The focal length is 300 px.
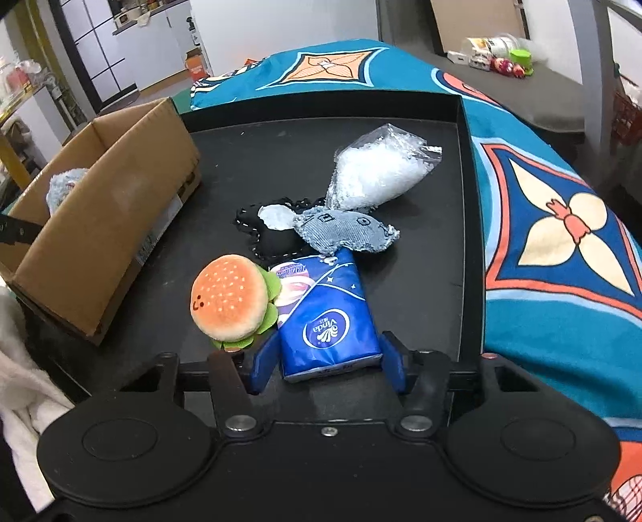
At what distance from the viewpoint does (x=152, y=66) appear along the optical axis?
1811 millimetres

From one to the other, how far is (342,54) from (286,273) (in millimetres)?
484

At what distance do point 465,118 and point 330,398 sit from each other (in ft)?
0.782

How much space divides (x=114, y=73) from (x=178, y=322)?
3.367m

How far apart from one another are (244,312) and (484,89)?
0.495 meters

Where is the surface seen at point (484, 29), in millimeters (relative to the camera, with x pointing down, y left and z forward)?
(-585, -385, 495)

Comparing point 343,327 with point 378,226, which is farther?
point 378,226

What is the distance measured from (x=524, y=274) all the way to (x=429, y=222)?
7.7 cm

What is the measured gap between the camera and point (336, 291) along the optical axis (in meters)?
0.159

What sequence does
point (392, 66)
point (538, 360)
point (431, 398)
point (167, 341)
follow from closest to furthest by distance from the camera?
point (431, 398)
point (538, 360)
point (167, 341)
point (392, 66)

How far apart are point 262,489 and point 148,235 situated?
229 millimetres

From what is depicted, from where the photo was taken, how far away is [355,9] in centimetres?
112.0

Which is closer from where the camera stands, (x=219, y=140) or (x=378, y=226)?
(x=378, y=226)

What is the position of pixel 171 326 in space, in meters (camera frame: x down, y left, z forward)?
(0.044, 0.111, 0.185)

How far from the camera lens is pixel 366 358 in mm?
139

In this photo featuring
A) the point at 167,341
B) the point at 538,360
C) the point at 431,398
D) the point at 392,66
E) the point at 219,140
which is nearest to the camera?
the point at 431,398

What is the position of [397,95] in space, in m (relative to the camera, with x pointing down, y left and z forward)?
(-0.170, -0.068, 0.262)

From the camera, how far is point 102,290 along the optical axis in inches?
6.65

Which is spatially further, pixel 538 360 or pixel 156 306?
pixel 156 306

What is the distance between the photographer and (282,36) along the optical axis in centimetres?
115.2

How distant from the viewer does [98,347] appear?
0.182 m

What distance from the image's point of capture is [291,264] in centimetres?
17.3

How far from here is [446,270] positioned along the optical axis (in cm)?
17.9
